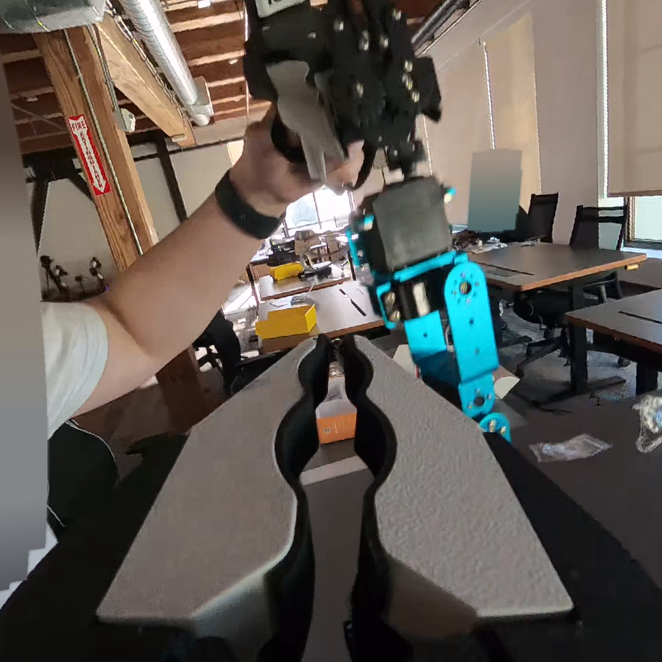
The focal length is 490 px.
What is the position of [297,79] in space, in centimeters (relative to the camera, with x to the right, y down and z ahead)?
(-1.9, -14.7, 31.2)

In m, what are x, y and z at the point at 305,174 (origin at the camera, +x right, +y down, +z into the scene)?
(-0.019, -0.115, 0.386)

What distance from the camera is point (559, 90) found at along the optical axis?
5.094 metres

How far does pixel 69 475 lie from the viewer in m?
1.654

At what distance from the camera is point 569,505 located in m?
0.076

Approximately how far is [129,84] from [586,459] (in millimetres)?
5664

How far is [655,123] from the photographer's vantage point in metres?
4.167

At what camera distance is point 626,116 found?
4441 mm

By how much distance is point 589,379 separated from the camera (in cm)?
303.9

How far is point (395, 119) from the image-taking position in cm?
25.7

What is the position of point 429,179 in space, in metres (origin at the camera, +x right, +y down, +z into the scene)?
(0.052, -0.076, 0.263)

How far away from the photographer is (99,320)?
0.475 meters

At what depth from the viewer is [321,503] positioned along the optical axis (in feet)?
1.903

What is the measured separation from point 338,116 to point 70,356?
0.315 m

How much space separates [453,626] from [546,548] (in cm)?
1.9
